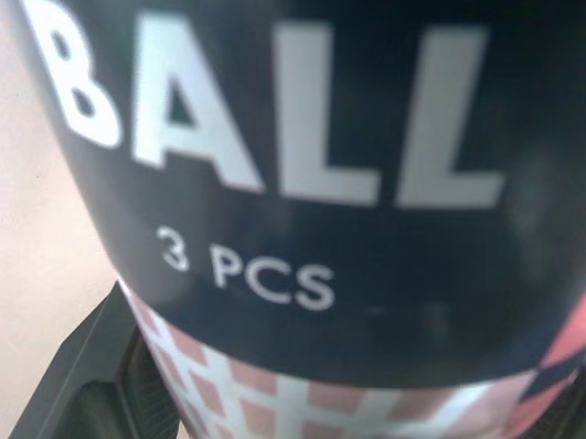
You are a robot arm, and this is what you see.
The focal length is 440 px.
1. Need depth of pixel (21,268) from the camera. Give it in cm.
Looks like 11.4 cm.
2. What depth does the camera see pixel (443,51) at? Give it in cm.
The camera is 4.5 cm from pixel (443,51).
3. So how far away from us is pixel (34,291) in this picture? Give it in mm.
112 mm from the camera.
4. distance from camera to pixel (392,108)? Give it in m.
The depth is 0.048 m.
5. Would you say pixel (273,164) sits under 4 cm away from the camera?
No
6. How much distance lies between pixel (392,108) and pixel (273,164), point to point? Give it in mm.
Around 15 mm, point to point.
